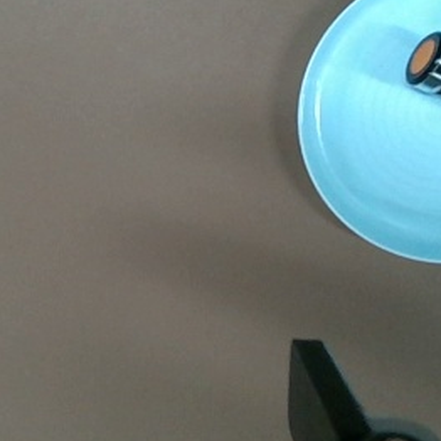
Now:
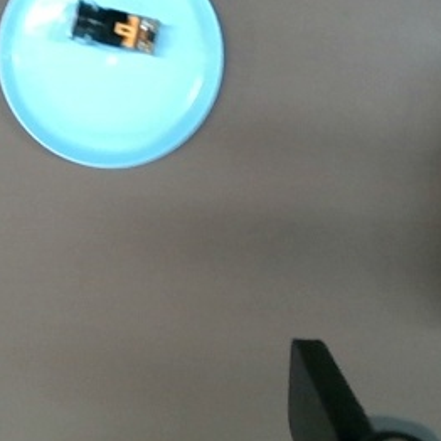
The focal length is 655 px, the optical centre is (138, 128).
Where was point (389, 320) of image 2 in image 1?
out of view
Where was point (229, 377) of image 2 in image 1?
out of view
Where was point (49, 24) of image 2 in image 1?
[385, 57]
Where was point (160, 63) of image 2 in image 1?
out of view
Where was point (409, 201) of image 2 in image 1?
out of view
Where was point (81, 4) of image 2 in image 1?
out of view
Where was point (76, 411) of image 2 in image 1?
out of view
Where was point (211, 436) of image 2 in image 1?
out of view
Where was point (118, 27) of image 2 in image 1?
out of view
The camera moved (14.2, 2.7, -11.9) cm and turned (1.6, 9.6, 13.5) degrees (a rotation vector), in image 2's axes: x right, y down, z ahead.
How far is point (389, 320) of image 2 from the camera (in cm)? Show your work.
In image 1: out of view, so can't triangulate
Estimated depth ≈ 59.5 cm
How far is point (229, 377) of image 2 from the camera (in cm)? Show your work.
In image 1: out of view, so can't triangulate
Estimated depth ≈ 59.5 cm
